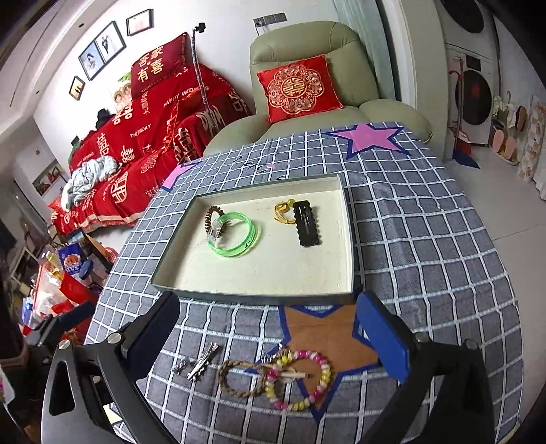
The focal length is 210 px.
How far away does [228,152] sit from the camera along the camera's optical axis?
0.609 meters

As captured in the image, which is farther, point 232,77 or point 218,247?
point 232,77

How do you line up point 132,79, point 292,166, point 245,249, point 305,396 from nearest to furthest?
point 305,396
point 245,249
point 292,166
point 132,79

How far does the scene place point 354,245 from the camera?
267mm

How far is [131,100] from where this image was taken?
1.377 metres

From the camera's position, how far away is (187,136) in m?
0.957

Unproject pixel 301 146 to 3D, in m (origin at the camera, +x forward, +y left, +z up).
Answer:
(0.491, -0.086, 0.219)

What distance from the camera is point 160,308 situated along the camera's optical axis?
84 mm

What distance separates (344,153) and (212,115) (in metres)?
0.974

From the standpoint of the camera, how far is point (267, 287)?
10.37 inches

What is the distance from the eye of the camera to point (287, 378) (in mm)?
183

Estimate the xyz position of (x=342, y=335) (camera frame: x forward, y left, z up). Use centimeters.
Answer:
(19.6, -8.0, -11.0)

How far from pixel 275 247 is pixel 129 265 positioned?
33.9 cm

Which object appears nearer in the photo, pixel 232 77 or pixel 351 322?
pixel 351 322

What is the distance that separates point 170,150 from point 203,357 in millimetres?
1240

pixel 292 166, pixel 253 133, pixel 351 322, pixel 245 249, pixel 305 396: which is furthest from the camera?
pixel 253 133

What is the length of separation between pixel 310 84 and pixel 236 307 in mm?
1100

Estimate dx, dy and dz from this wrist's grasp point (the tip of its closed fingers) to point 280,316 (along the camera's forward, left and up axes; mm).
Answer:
(104, -14, -61)

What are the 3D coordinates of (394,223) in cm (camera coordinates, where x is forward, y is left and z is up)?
(26.4, -18.4, 1.5)

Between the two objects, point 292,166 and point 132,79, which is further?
point 132,79

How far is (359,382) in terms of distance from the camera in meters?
0.156

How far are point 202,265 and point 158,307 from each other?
0.801 ft

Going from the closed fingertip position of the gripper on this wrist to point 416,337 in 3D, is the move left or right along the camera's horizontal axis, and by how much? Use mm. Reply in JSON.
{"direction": "right", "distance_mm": 59}

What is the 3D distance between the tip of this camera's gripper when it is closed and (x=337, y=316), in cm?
12.6

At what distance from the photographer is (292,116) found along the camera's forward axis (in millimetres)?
956

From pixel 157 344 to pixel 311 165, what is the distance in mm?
420

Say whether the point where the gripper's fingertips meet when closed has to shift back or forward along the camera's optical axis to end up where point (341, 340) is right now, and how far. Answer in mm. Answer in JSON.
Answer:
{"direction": "forward", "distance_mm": 64}
